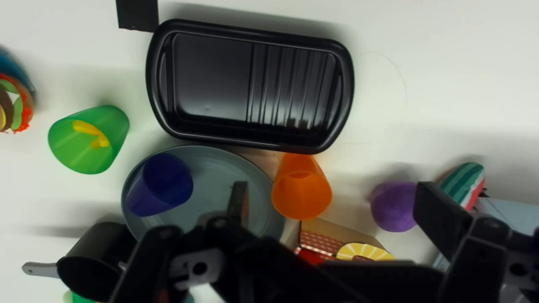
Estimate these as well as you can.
Operator: If the green cup at (88, 139) and the black baking pan at (249, 84) were each packed in a box cut exactly to size, which box would the green cup at (88, 139) go into, the bigger box or the smaller box?
Robot: The smaller box
Operator: Name the side of the orange cup at (300, 190) where the green cup at (88, 139) isn't, right or left.
Robot: Right
Operator: Viewed in portrait after an anticlockwise quarter-turn, does the green cup at (88, 139) lie toward the top or bottom?
Robot: Bottom
